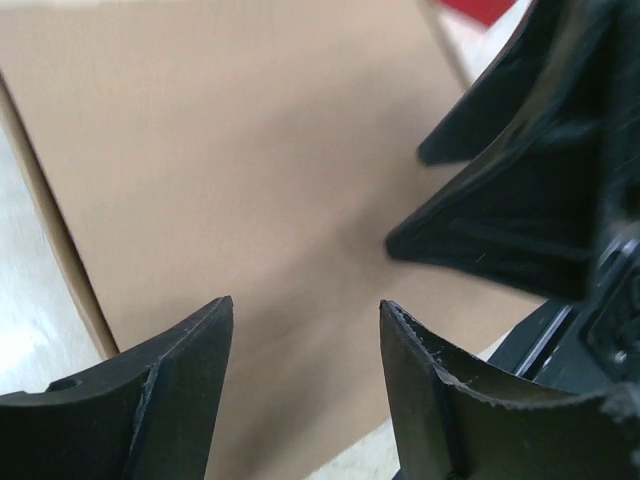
| pixel (x=138, y=42) distance from lens | 182 mm |
| more distant of pixel (x=317, y=398) / pixel (x=522, y=204) | pixel (x=317, y=398) |
| pixel (x=129, y=301) depth | 155 mm |
| camera-to-pixel (x=115, y=20) distance | 180 mm |
| depth of pixel (x=178, y=28) | 192 mm |
| pixel (x=27, y=24) depth | 165 mm |
| pixel (x=138, y=42) / pixel (x=522, y=204) distance | 182 mm |
